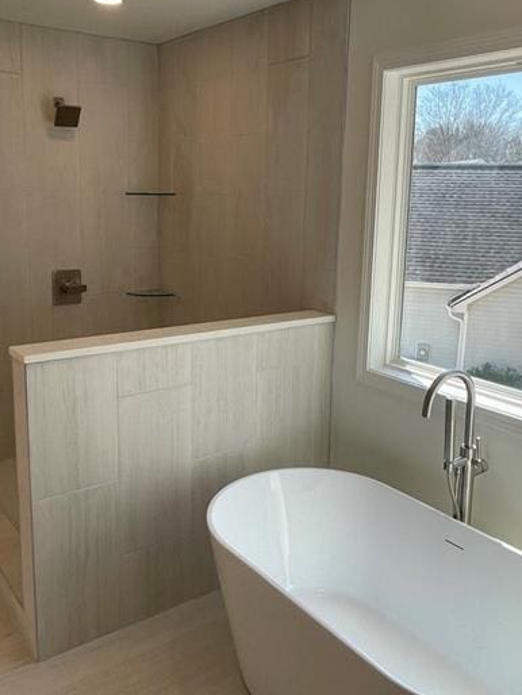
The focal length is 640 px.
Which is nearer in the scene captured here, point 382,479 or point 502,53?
point 502,53

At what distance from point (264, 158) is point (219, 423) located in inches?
49.2

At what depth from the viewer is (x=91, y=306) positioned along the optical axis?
369 centimetres

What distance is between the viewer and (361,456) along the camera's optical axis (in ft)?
9.02

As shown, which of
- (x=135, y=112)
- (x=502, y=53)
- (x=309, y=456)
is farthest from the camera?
(x=135, y=112)

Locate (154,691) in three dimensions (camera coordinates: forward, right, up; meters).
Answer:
(2.19, -0.35, -1.12)

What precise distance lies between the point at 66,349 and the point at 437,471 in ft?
4.64

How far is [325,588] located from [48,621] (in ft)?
3.25

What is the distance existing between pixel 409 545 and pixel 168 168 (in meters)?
2.43

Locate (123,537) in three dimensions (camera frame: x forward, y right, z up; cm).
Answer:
(241, -50, -69)

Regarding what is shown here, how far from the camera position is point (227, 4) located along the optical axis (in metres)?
2.73

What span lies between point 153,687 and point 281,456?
0.97m

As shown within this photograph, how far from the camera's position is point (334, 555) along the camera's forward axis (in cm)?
247

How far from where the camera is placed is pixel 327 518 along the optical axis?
2476mm

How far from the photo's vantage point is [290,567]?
2.47 meters

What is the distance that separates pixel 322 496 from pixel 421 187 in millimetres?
1251

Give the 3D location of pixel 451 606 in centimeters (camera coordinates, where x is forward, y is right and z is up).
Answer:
(215, 62, -84)

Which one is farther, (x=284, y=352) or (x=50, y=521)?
(x=284, y=352)

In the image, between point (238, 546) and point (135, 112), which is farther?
point (135, 112)

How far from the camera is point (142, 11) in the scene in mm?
2860

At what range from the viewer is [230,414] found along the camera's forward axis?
256cm

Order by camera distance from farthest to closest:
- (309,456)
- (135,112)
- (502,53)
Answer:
(135,112), (309,456), (502,53)

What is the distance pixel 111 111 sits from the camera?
3.51 m
